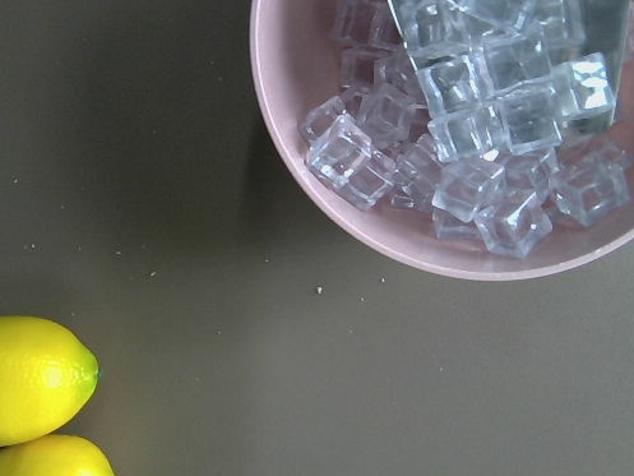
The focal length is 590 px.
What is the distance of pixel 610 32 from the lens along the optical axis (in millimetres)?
247

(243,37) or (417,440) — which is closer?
(243,37)

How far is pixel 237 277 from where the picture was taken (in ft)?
1.147

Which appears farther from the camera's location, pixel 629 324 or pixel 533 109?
pixel 629 324

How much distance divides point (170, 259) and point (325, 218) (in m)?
0.096

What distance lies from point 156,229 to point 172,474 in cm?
14.9

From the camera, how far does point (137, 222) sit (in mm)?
345

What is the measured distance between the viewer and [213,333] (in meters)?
0.353

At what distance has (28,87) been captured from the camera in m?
0.337

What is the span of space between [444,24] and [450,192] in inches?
2.89

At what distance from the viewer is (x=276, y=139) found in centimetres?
24.4

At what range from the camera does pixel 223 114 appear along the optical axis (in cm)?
34.0

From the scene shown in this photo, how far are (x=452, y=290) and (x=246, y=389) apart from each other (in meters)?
0.135

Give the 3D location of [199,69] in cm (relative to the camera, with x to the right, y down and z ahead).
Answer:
(-6.8, -9.8, 33.7)

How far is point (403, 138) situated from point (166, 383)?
20.2cm

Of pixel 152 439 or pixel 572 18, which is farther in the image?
pixel 152 439

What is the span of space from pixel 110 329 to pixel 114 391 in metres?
0.037

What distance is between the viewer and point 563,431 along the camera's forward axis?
361mm

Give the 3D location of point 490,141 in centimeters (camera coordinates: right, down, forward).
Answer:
(7.5, -4.2, 25.8)

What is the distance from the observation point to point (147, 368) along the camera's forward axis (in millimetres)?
354

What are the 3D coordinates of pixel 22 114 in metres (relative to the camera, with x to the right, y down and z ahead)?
(-0.174, -0.073, 0.338)

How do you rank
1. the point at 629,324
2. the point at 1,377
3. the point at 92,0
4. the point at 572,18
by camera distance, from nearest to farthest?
the point at 572,18
the point at 1,377
the point at 92,0
the point at 629,324

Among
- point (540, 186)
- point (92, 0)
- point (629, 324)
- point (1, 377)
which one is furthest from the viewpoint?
point (629, 324)
